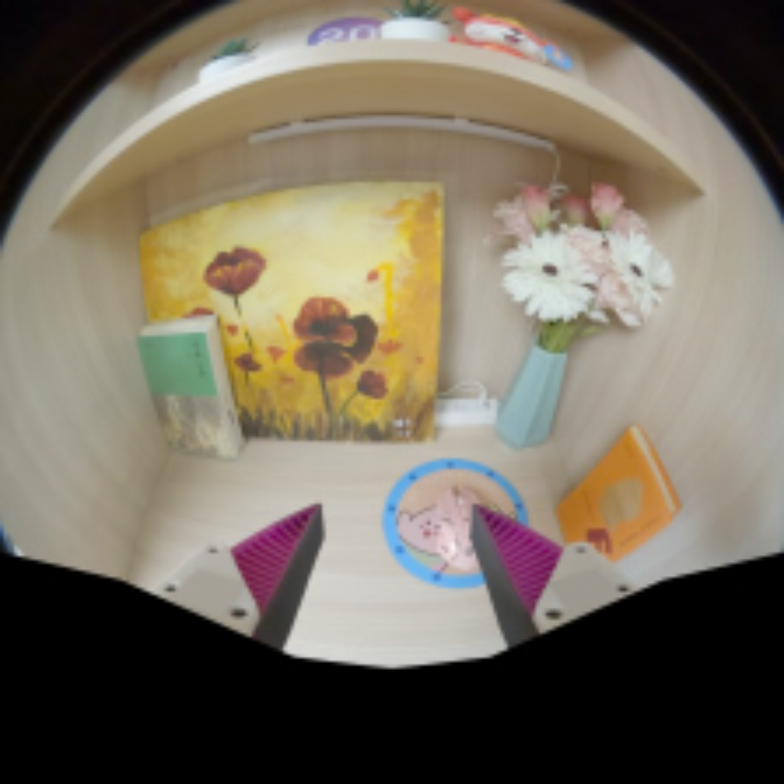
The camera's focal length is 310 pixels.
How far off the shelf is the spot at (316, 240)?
About 32.3 cm
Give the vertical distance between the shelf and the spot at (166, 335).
About 22.9 cm
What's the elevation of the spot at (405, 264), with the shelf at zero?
About 28.8 cm
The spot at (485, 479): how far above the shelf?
About 0.0 cm
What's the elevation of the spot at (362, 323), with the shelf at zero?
About 21.0 cm
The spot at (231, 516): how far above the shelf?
About 0.0 cm
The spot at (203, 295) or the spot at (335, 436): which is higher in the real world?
The spot at (203, 295)
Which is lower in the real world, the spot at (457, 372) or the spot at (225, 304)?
The spot at (457, 372)
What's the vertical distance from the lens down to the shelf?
About 41.1 cm
